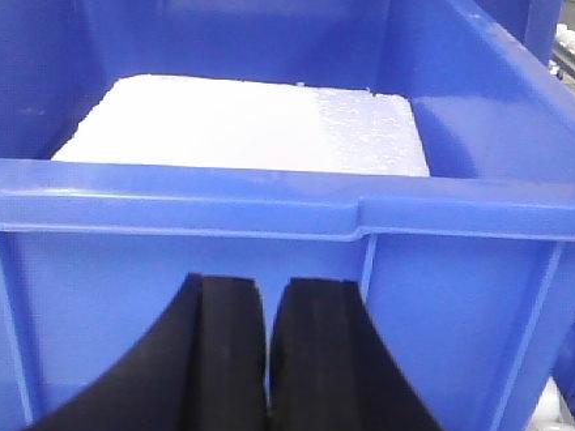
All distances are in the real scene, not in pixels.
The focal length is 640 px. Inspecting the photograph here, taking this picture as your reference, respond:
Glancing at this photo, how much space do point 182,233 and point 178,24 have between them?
48.2 centimetres

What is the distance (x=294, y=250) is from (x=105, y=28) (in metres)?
0.495

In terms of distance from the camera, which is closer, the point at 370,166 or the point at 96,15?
the point at 370,166

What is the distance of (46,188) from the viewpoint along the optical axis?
8.12 inches

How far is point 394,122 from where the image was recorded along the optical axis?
0.496m

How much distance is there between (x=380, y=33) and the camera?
0.644 metres

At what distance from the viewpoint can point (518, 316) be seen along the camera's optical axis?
0.269 meters

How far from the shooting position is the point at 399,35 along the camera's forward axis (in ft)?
1.911

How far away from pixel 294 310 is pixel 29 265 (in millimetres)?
170

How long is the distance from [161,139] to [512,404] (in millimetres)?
280

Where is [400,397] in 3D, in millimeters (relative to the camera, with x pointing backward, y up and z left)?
(-89, -24, -15)

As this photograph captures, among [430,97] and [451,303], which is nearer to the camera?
[451,303]

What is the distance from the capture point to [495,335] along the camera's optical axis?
0.275 m

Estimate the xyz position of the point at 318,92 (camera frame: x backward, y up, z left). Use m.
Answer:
(-0.543, 0.105, -0.026)

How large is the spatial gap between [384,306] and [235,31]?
0.453m

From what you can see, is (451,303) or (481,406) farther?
(481,406)

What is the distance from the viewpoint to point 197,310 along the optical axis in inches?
4.18

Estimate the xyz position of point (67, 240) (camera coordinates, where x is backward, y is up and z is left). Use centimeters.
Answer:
(-23.5, -0.9, 8.1)

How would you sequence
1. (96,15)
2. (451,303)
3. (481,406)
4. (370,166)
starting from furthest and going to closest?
(96,15) → (370,166) → (481,406) → (451,303)

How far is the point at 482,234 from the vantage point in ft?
0.726

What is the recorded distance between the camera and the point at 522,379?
0.291 metres

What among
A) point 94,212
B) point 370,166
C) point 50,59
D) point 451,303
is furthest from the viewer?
point 50,59

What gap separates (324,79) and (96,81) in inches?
9.38
